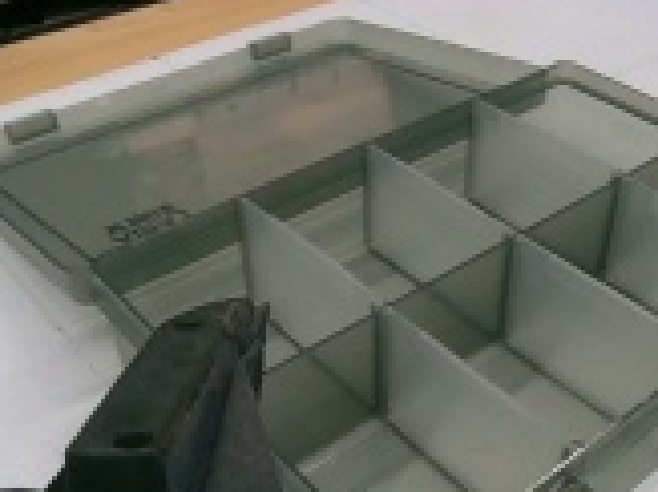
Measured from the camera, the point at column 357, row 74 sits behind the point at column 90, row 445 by 33.3 centimetres.
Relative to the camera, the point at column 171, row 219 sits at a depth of 29.2 centimetres.
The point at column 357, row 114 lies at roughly 37.9 centimetres from the camera.
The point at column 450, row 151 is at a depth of 31.5 centimetres.
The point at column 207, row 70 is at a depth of 40.5 centimetres.
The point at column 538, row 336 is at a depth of 25.2 centimetres.
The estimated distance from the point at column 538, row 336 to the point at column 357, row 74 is 19.1 centimetres.
